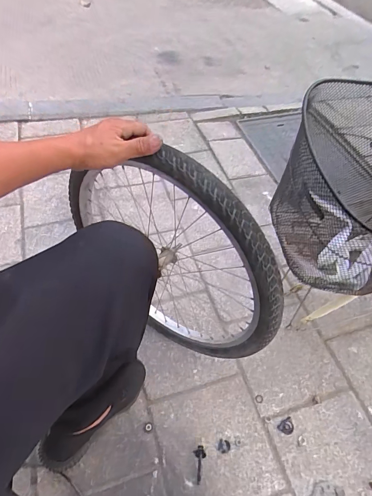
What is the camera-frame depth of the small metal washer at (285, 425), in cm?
76.2
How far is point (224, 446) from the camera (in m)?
0.73
